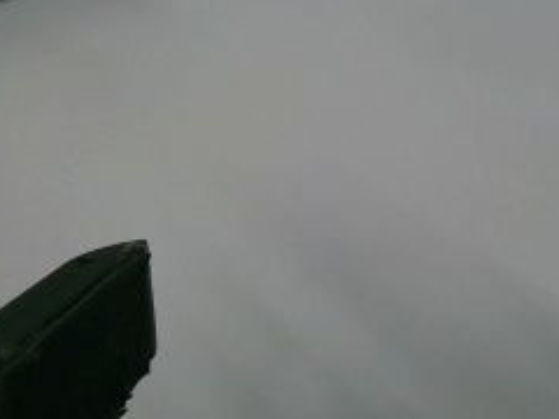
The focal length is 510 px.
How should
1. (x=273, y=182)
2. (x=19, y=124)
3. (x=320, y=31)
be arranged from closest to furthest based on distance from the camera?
(x=273, y=182), (x=19, y=124), (x=320, y=31)

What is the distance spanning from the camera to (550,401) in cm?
13.3

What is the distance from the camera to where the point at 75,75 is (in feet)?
0.880

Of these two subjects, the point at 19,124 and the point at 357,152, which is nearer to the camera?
the point at 357,152

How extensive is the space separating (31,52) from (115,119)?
84 millimetres

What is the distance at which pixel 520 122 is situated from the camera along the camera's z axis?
211 mm

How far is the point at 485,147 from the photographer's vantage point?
0.666ft

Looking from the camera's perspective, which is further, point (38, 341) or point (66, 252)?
point (66, 252)

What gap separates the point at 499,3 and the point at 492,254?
0.184m

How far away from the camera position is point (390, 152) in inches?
8.18

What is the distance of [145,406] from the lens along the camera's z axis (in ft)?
0.492

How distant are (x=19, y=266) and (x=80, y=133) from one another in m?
0.071

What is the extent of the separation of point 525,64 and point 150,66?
18.9cm

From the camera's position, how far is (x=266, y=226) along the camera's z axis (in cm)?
18.9

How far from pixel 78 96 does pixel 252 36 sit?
9.3cm

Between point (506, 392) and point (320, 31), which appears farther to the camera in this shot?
point (320, 31)

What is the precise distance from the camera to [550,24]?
0.262 meters

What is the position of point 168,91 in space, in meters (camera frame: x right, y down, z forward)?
(-0.051, -0.056, 0.251)

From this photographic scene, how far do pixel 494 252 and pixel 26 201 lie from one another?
17.9 cm

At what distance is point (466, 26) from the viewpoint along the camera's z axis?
26.7 centimetres

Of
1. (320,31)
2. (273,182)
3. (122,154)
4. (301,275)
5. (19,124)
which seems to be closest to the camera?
(301,275)

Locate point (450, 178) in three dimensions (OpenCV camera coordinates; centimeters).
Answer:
(6.8, -1.3, 19.4)

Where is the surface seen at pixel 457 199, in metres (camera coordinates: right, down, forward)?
(0.068, -0.004, 0.187)
